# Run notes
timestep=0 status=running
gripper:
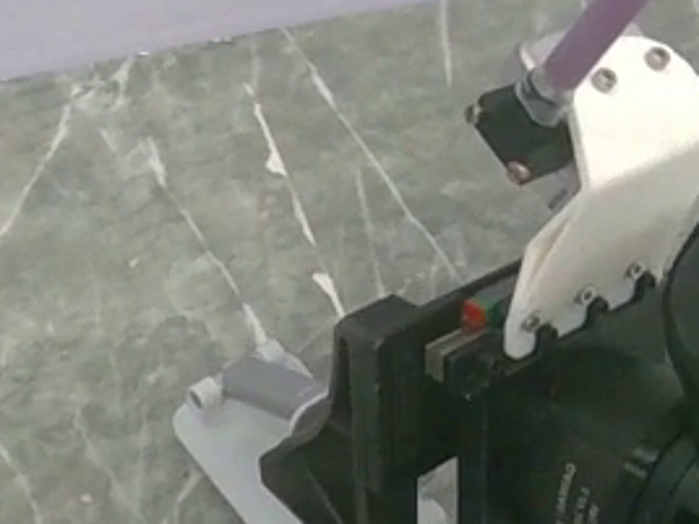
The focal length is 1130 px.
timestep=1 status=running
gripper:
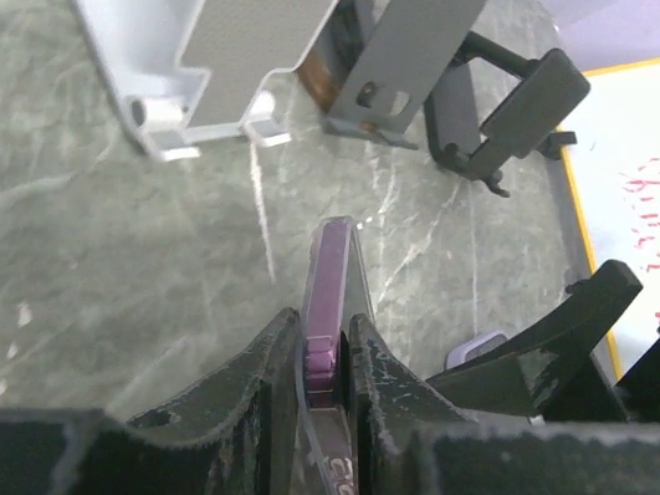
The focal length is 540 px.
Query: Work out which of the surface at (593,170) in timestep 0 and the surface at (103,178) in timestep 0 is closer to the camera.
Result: The surface at (593,170) in timestep 0
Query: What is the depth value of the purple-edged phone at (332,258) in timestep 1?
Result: 15.4 cm
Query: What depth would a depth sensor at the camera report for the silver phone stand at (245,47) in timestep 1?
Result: 19.0 cm
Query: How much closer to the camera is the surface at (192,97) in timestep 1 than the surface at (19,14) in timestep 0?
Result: 37.0 cm
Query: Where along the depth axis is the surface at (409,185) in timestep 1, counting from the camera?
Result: 34.4 cm
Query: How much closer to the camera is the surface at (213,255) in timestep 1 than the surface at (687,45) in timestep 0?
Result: 44.4 cm
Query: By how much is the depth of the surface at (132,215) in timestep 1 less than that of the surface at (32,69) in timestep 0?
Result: 39.4 cm
